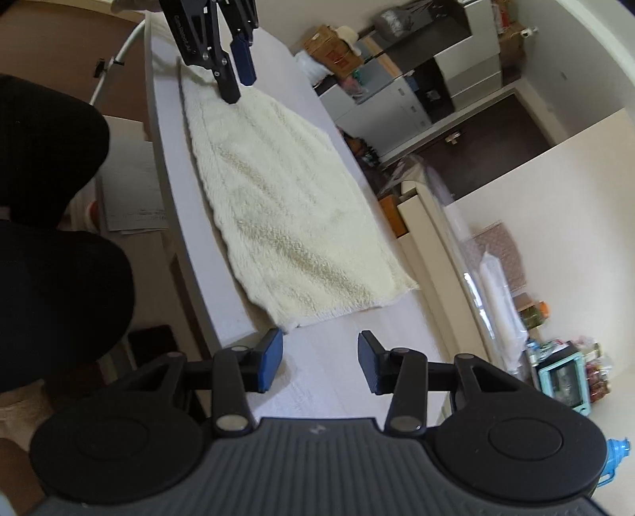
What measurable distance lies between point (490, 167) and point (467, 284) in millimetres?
3087

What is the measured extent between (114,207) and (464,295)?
59.9 centimetres

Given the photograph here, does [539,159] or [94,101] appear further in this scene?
[539,159]

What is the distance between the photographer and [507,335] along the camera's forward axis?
1.309ft

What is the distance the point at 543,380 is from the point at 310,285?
1.698m

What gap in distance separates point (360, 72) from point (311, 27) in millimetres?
679

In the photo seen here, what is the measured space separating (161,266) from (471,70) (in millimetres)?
3059

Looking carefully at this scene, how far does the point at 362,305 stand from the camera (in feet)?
0.894

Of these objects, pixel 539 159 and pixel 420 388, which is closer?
pixel 420 388

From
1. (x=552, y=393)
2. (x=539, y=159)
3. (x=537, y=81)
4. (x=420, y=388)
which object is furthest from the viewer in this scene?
(x=537, y=81)

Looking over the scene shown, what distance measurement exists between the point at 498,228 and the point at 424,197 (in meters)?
1.373

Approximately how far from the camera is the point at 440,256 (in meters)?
0.426

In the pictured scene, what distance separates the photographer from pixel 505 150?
2.629m

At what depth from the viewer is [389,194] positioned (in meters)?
0.502

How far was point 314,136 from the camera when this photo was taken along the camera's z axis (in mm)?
390

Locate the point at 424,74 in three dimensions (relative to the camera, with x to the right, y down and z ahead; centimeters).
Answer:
(106.5, -197.4, 239.2)

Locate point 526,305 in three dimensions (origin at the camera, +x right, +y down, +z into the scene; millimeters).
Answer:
(1055, 189, 1233)

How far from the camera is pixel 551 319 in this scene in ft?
4.544

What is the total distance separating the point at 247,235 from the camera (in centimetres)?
19.1

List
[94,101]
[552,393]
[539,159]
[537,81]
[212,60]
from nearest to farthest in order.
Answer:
1. [212,60]
2. [94,101]
3. [552,393]
4. [539,159]
5. [537,81]

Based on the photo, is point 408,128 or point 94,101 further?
point 408,128

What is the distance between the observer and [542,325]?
1416 millimetres

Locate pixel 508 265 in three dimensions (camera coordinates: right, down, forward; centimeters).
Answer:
(109.3, -1.6, 145.8)
